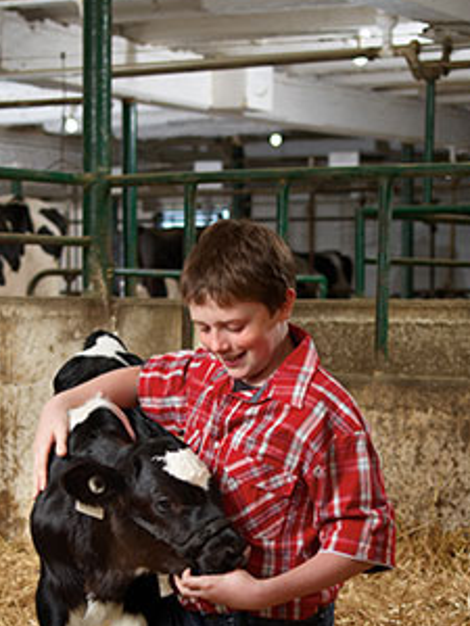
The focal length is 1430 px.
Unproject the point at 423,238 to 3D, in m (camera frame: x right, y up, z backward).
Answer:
(3.08, 1.21, -23.60)

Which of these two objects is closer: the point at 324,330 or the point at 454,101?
the point at 324,330

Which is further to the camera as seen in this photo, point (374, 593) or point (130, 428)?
point (374, 593)

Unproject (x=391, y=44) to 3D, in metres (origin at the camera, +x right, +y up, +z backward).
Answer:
(1.17, 2.00, -10.88)

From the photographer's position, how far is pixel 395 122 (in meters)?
16.3

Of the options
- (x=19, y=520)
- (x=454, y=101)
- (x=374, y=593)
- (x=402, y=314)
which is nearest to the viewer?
(x=374, y=593)

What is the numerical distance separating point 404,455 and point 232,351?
302cm

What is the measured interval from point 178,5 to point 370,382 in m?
6.57

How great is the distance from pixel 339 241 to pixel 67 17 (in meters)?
12.6

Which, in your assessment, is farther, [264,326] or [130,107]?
[130,107]

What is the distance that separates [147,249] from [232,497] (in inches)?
518

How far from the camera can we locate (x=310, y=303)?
267 inches

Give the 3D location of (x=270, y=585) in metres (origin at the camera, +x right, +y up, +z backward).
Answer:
(0.07, -0.51, -2.64)

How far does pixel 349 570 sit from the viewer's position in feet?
8.75

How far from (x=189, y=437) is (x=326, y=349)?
397cm

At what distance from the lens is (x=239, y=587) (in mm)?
2631

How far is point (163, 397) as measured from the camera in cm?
298

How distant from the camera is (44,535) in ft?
9.52

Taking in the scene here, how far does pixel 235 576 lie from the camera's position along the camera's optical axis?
2639mm

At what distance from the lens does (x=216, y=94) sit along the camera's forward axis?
45.1 feet

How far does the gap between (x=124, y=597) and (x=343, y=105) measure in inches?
513

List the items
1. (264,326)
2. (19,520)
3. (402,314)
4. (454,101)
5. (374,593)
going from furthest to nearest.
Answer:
1. (454,101)
2. (402,314)
3. (19,520)
4. (374,593)
5. (264,326)

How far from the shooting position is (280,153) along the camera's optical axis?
2071 centimetres
